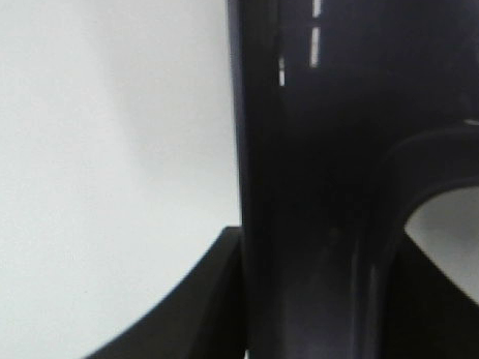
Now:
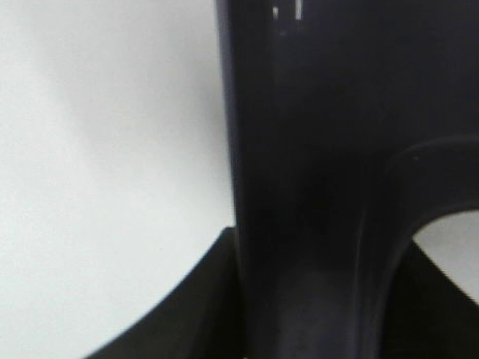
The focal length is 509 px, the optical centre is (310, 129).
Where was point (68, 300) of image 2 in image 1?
[160, 267]
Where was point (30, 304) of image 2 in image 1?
[118, 270]
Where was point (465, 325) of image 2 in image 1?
on the gripper
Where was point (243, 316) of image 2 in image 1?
on the gripper
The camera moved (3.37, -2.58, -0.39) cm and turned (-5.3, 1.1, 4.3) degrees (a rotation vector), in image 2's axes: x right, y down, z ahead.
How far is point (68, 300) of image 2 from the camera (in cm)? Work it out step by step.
Same point in image 1: (160, 267)
Lens distortion: small
Without the rotation = (160, 267) rotated by (5.3, -1.1, -4.3) degrees = (162, 229)
Shift in x = 162 - 68 = 94 px
Pixels from centre = 162 - 310 = -148 px
Depth = (focal length × move right - pixels from centre × move ahead) / shift = (509 × 3.37 - (-148) × (-0.39)) / 94 = (1715.33 - 57.72) / 94 = 1657.61 / 94 = 17.6 cm
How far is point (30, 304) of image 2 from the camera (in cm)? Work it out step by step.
Same point in image 1: (118, 270)
Lens distortion: small
Without the rotation = (118, 270) rotated by (5.3, -1.1, -4.3) degrees = (120, 235)
Shift in x = 120 - 30 = 90 px
Pixels from centre = 120 - 310 = -190 px
Depth = (focal length × move right - pixels from centre × move ahead) / shift = (509 × 3.37 - (-190) × (-0.39)) / 90 = (1715.33 - 74.1) / 90 = 1641.23 / 90 = 18.2 cm
